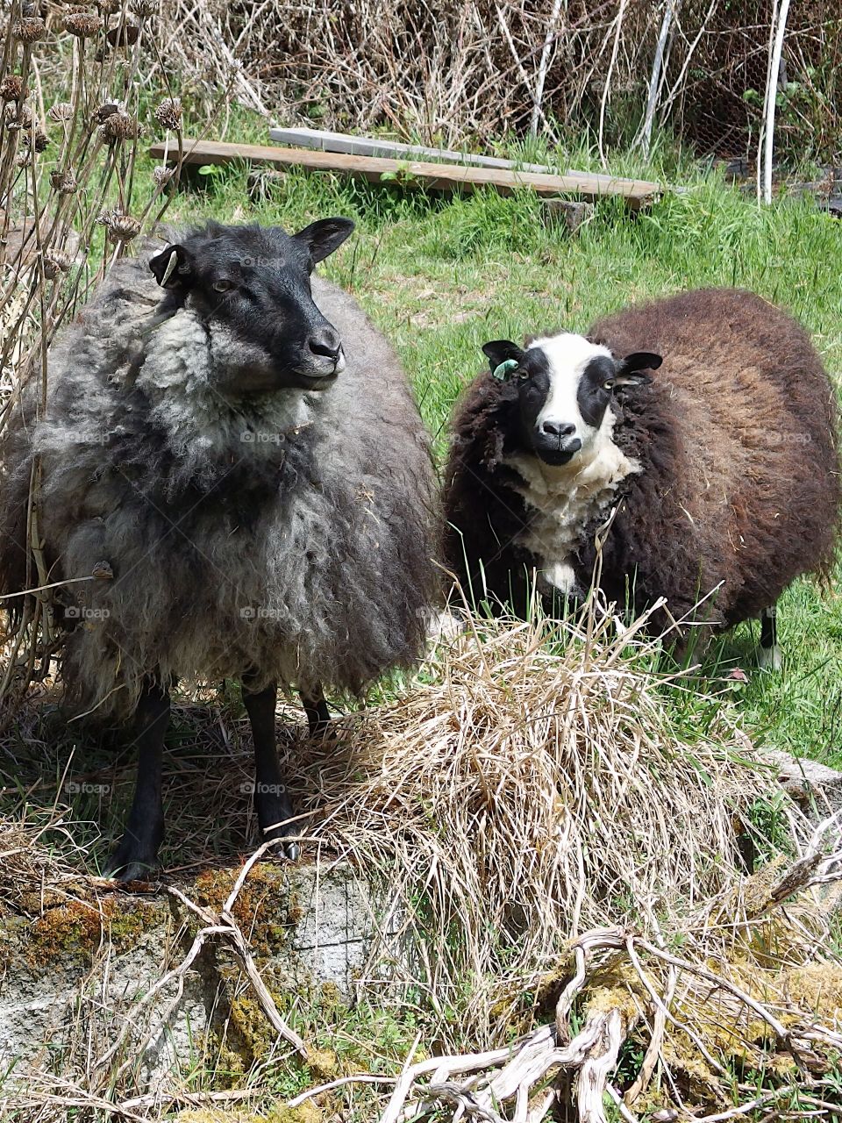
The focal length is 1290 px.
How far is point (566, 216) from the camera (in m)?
9.070
